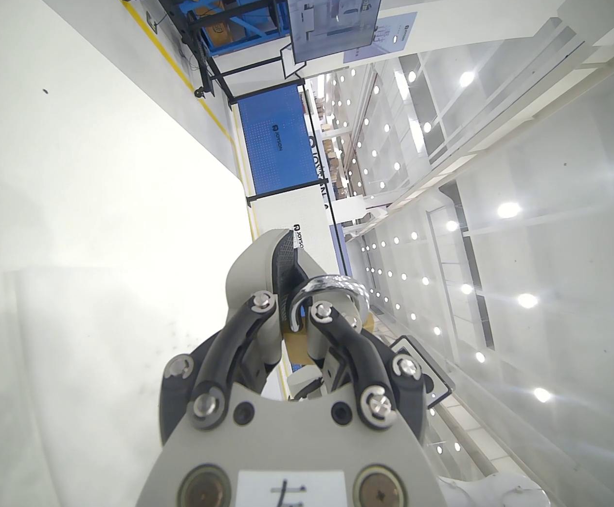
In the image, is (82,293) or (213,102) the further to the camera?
(213,102)

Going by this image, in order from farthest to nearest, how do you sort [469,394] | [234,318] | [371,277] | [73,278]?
[371,277] > [469,394] > [73,278] > [234,318]

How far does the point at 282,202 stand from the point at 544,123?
4.12m

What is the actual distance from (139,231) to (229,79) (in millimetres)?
3578

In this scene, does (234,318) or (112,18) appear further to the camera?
(112,18)

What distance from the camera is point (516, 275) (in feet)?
13.05

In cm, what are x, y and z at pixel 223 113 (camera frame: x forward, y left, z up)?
(287.0, 106.8, 178.9)

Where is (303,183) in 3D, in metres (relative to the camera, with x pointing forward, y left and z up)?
(3.235, 0.051, 0.970)

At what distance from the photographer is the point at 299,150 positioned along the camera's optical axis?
3.22 meters

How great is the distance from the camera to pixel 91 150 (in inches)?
8.01

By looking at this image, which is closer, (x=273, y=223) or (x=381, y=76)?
(x=273, y=223)

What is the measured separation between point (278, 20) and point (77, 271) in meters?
2.74

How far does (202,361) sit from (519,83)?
5044mm

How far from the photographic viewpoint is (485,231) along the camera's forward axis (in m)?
4.37

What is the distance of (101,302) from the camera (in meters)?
0.19

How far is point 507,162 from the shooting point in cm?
384.1

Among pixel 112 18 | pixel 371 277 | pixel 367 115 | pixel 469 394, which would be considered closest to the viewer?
pixel 112 18

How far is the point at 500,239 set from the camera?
4133mm

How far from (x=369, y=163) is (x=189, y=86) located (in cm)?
537.1

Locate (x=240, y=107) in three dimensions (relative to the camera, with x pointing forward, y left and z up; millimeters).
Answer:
(3247, 965, 2108)

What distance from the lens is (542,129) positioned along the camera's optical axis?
3.31m

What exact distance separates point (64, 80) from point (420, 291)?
681.2 centimetres

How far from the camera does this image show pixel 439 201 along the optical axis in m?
5.12
